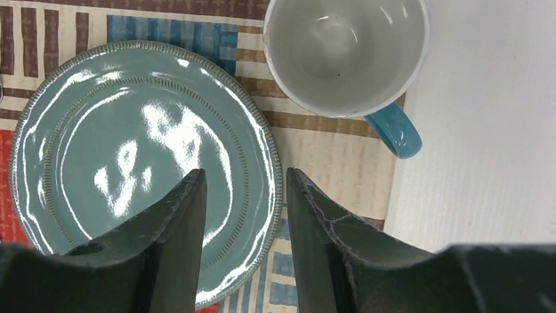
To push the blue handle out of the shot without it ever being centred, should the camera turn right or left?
Left.
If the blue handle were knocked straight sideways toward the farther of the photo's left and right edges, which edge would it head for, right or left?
Left.
